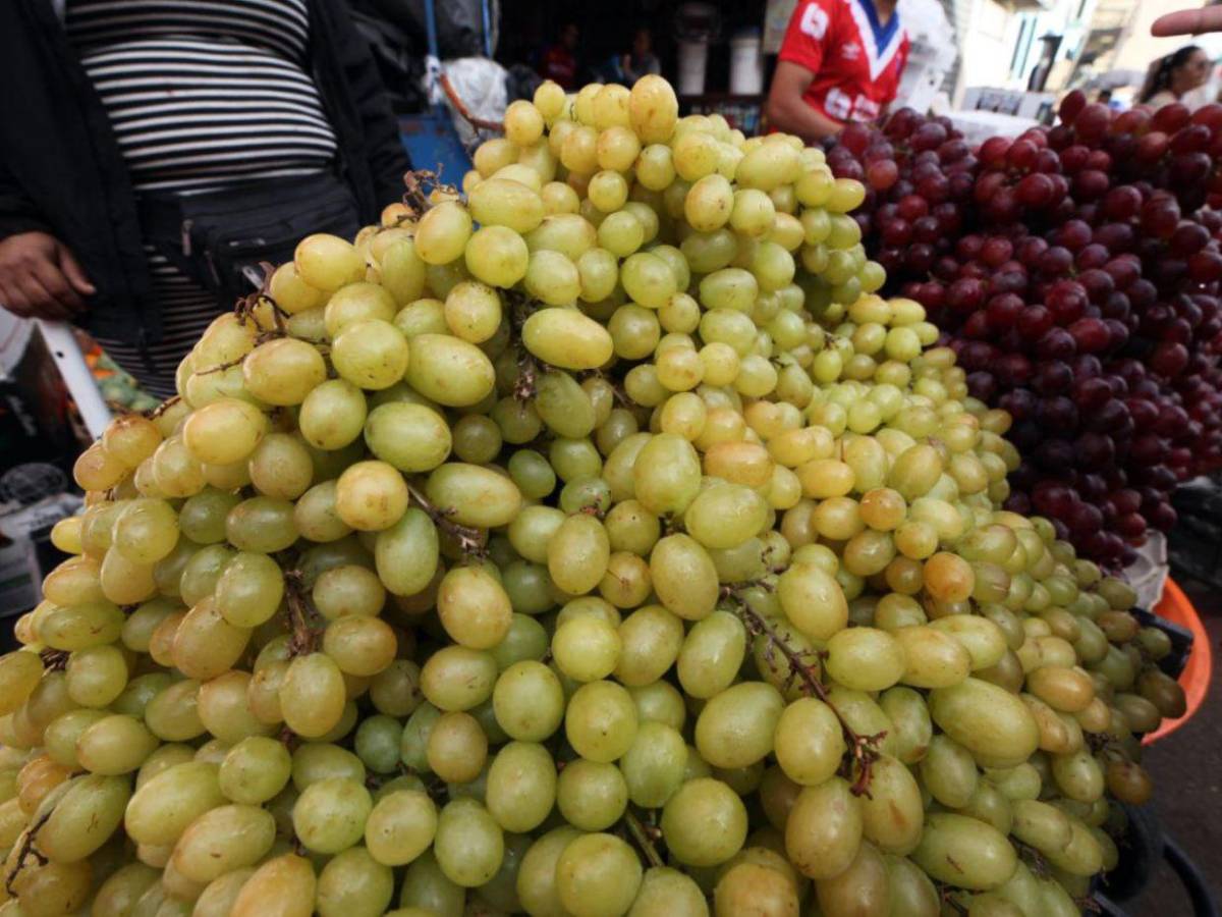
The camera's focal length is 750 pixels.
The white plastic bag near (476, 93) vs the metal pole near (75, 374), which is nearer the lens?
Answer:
metal pole
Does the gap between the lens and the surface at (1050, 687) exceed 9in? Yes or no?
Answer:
Yes
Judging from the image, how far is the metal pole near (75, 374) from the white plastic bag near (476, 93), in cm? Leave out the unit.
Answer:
112.1
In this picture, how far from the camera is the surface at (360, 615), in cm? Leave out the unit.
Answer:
35.1
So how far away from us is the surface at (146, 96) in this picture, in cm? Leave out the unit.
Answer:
71.5
